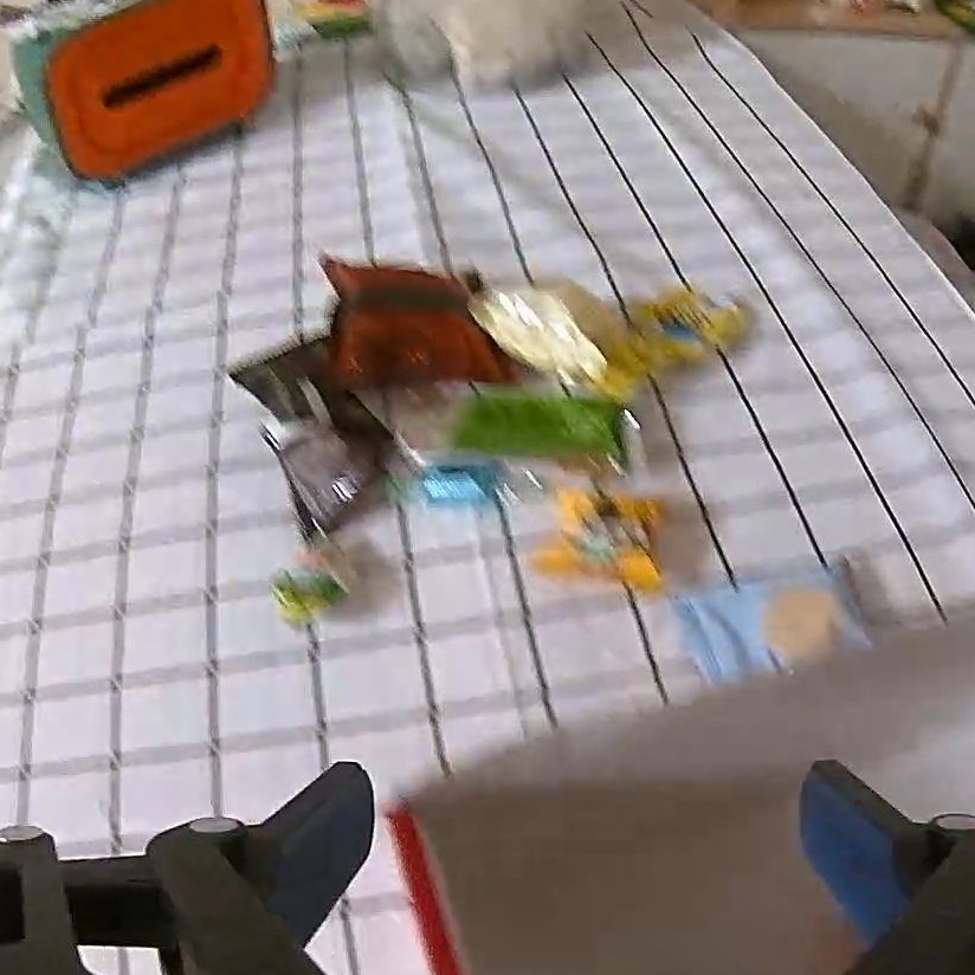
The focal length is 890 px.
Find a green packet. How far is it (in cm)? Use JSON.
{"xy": [538, 427], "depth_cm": 42.4}
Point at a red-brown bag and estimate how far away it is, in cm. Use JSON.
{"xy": [414, 327], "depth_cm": 42.5}
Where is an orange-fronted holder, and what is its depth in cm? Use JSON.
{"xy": [159, 75], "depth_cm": 53.1}
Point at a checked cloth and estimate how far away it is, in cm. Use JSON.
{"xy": [126, 606], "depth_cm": 37.7}
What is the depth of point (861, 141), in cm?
90.1
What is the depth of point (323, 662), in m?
0.369
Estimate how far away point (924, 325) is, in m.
0.514
